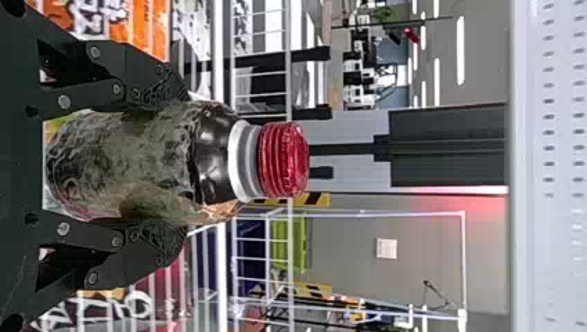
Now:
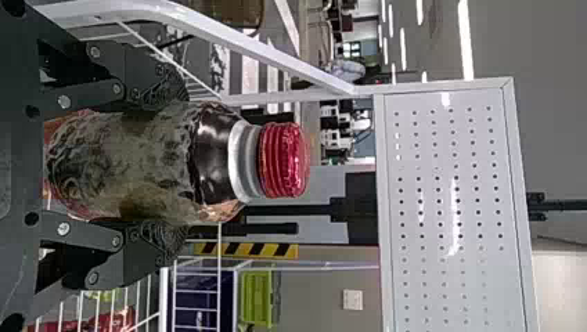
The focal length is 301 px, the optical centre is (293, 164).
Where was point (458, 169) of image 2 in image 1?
out of view
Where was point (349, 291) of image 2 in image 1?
[383, 239]
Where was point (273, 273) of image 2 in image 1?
[306, 219]
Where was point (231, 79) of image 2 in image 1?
[254, 23]
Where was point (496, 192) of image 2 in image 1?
out of view
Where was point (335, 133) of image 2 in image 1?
[359, 89]
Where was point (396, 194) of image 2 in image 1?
[541, 57]
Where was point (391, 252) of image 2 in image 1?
[528, 136]
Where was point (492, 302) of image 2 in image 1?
out of view
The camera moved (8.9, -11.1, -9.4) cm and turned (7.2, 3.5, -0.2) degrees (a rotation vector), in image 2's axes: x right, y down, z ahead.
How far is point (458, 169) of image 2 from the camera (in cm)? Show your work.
In image 1: out of view, so can't triangulate
Estimated depth ≈ 41.5 cm
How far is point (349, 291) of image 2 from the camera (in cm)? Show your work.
In image 1: (383, 239)
Lens distortion: small
Without the rotation = (383, 239) rotated by (-7.2, -3.5, 0.2) degrees = (366, 279)
Shift in x = 366 - 349 = 17 px
Pixels from centre = 366 - 293 = 73 px
Depth = (focal length × move right - pixels from centre × move ahead) / shift = (301 × 8.9 - 73 × (-9.4)) / 17 = (2678.9 - (-686.2)) / 17 = 3365.1 / 17 = 197.9 cm
